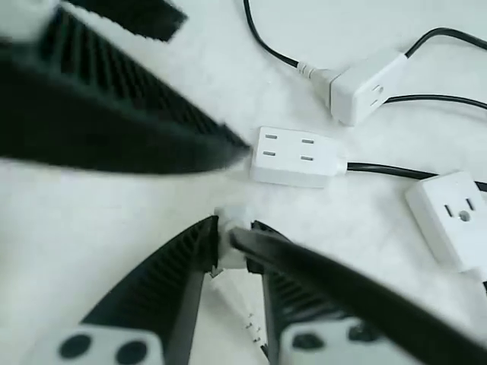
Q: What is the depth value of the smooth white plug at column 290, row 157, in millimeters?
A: About 206 mm
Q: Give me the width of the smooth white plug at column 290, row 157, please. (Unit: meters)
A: About 0.034 m
